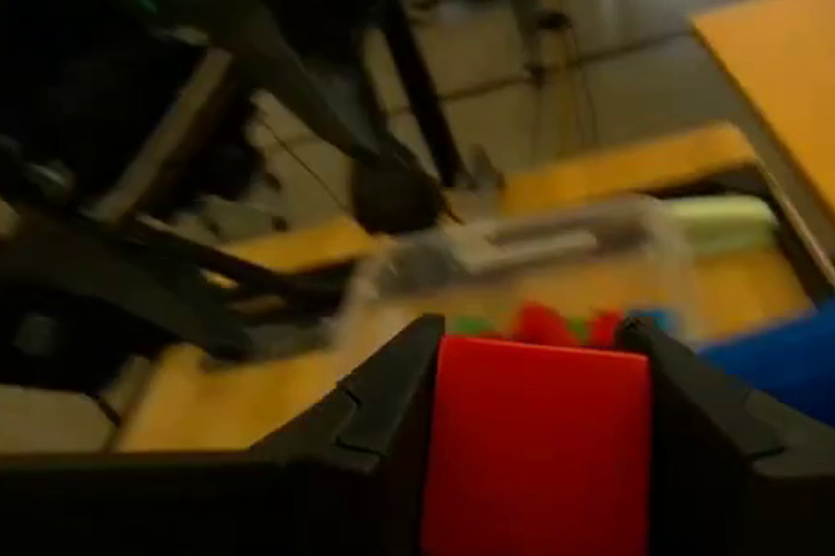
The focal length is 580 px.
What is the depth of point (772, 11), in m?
0.941
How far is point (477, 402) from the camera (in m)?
0.080
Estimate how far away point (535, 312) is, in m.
0.502
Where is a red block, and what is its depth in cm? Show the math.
Position in the image: (540, 423)
Endpoints: (430, 448), (649, 456)
Apparent size = sqrt((649 - 430)^2 + (456 - 448)^2) = 219 px
Real size: about 3.1 cm
Depth = focal length * real size / apparent size = 580 * 3.1 / 219 = 8.2 cm
